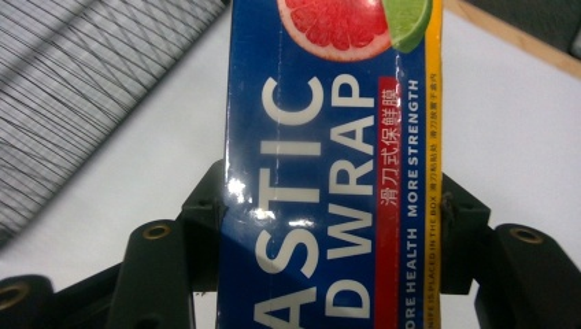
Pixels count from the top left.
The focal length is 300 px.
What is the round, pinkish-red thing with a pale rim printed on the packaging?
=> It is a picture of a cut grapefruit.
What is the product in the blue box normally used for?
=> Covering and wrapping food
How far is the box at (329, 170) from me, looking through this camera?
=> 0.062 meters or so.
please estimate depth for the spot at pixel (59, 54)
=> Roughly 0.279 meters from the viewpoint.
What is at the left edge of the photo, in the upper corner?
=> It is a wire rack or mesh with many thin dark lines.
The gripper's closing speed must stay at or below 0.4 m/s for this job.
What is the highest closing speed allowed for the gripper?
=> 0.4 m/s
